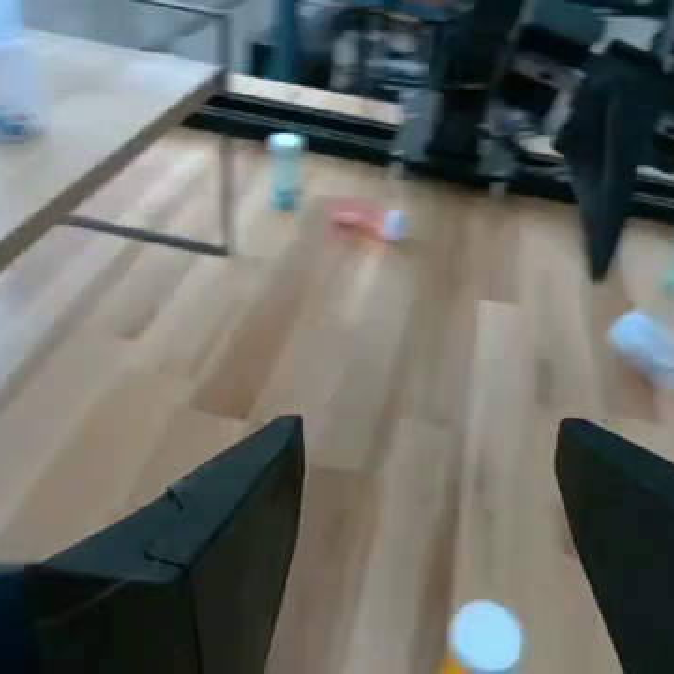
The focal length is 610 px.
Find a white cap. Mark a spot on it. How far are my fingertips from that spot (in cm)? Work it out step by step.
Where the fingertips would meet: pixel (443, 448), depth ≈ 11.0 cm
White cap: pixel (485, 628), depth ≈ 22.4 cm
Ahead = object depth − fingertip depth = 22.4 − 11.0 = 11.4 cm
Right of the fingertips ≈ 2.6 cm
Down from the fingertips ≈ 8.7 cm
Total distance = √(ahead² + right² + down²) = √(11.4² + 2.6² + 8.7²) = 14.6 cm
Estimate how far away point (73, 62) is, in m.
0.360
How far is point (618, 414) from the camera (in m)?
0.408
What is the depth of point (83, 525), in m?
0.298
